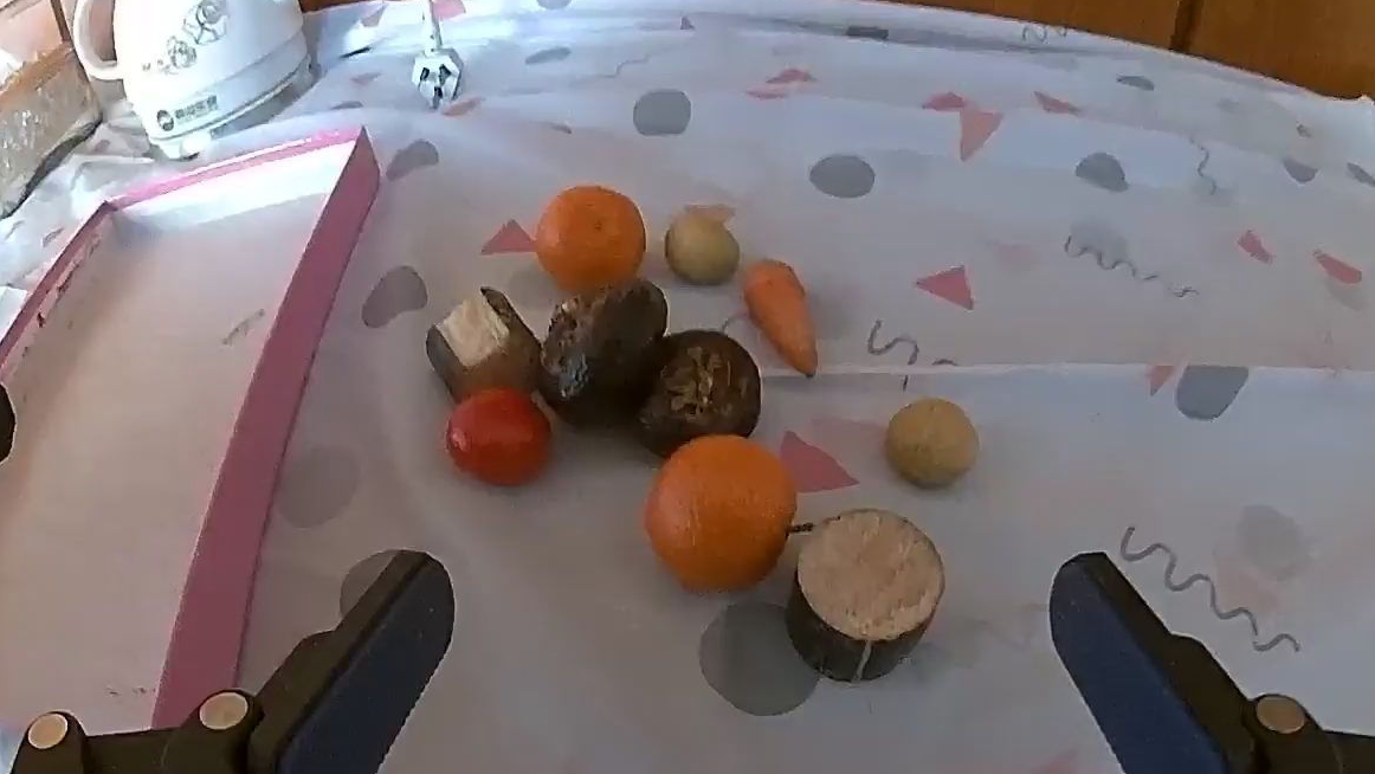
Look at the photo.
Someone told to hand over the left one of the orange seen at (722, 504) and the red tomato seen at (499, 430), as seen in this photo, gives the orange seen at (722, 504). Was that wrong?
yes
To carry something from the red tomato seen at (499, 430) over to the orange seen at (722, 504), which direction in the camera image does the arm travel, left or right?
right
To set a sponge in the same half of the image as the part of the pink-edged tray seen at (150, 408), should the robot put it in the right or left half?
left
